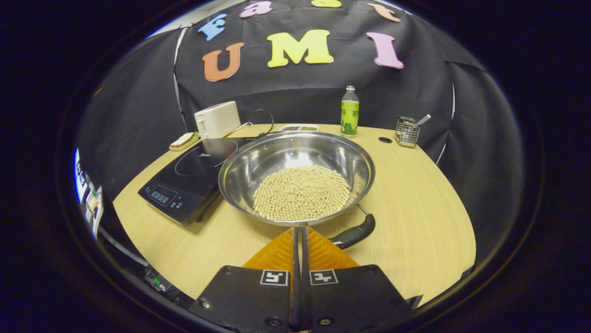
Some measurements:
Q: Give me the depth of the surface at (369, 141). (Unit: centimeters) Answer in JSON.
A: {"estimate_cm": 49.5}
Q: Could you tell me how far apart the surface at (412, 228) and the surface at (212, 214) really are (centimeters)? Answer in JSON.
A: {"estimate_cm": 36.9}
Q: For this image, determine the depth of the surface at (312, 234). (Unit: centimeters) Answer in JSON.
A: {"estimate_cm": 12.5}
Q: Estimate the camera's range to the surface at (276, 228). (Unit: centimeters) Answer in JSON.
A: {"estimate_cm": 21.9}
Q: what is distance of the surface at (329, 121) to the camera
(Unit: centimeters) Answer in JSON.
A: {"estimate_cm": 77.8}
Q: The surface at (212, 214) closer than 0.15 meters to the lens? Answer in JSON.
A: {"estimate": false}
